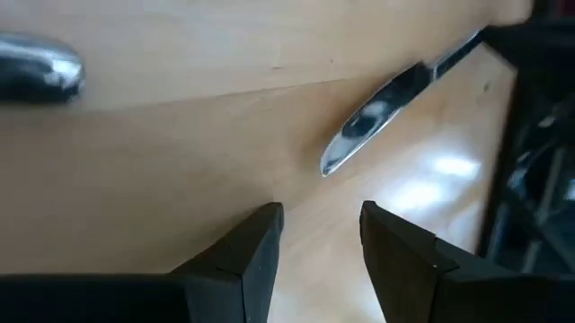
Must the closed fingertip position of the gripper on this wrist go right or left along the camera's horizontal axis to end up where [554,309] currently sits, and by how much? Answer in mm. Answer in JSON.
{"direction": "right", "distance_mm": 23}

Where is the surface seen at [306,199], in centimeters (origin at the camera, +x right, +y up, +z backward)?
(0.7, -1.5, -12.0)

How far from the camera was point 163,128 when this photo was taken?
0.07 meters

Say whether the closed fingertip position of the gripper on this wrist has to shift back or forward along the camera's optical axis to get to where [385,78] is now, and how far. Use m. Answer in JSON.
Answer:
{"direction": "forward", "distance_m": 0.025}

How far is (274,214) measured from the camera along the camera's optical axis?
9.1 centimetres

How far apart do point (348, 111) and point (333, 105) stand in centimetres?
1.0

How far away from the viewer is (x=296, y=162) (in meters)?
0.11

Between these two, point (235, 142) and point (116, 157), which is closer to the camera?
point (116, 157)

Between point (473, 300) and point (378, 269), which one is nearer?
point (473, 300)

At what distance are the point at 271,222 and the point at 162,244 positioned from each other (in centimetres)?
3.2

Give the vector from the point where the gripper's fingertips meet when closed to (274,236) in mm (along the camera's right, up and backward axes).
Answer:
(-15, -3, 22)

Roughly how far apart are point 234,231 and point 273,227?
1.3 centimetres

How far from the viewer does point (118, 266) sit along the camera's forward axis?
77 millimetres

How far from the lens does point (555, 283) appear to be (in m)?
0.04

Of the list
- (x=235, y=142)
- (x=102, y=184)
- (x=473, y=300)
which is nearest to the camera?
(x=473, y=300)

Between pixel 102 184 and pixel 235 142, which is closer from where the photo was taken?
pixel 102 184

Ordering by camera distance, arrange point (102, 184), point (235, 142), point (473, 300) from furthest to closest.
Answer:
1. point (235, 142)
2. point (102, 184)
3. point (473, 300)

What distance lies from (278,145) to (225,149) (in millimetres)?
21

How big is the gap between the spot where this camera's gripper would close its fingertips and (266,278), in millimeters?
34

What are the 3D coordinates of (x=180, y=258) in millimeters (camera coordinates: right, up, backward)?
(-33, -29, -88)

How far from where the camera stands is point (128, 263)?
0.257ft

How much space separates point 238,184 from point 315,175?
37 mm

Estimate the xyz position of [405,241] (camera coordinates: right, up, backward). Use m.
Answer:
(0.028, -0.019, -0.071)

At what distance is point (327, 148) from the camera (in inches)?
4.58

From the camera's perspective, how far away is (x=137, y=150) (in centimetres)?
7.2

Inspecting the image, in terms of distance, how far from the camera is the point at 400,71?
140 millimetres
